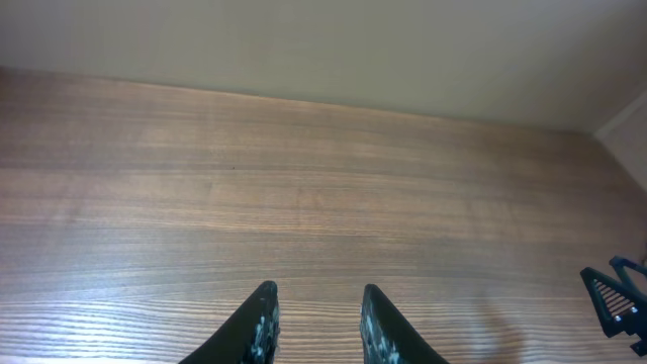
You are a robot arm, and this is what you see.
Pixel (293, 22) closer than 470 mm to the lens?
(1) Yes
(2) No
(2) No
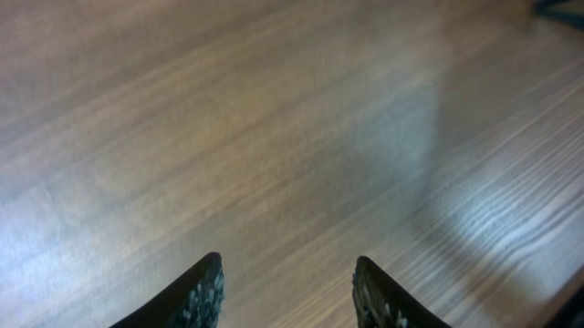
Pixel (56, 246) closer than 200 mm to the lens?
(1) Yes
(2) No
(2) No
